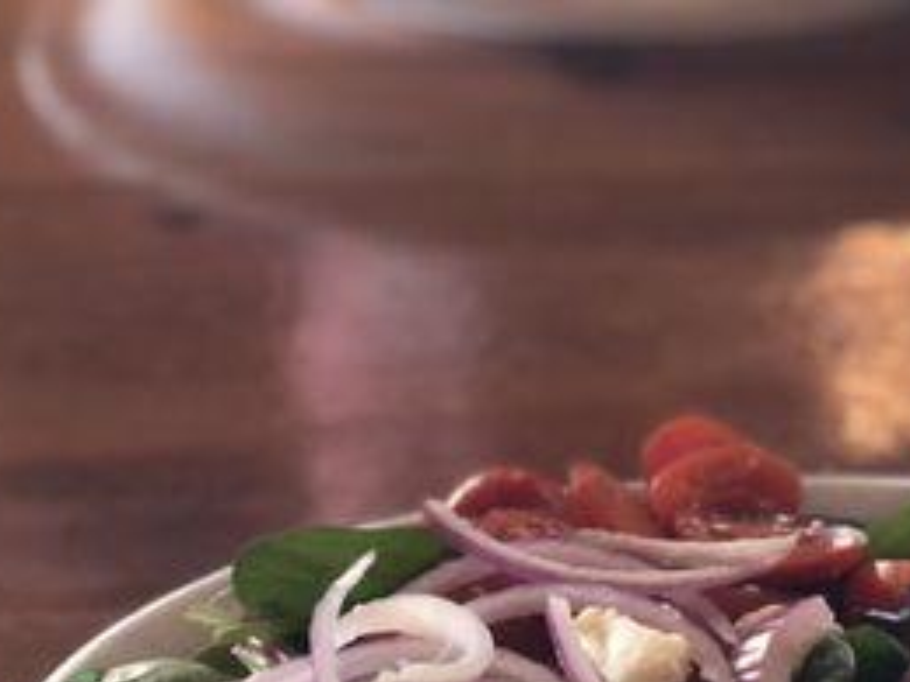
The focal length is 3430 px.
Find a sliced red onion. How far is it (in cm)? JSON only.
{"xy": [568, 561], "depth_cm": 56.0}
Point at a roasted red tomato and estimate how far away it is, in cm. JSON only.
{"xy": [908, 578], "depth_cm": 57.2}
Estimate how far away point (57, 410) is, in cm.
71.5
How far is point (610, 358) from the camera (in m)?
0.758
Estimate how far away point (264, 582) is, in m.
0.556
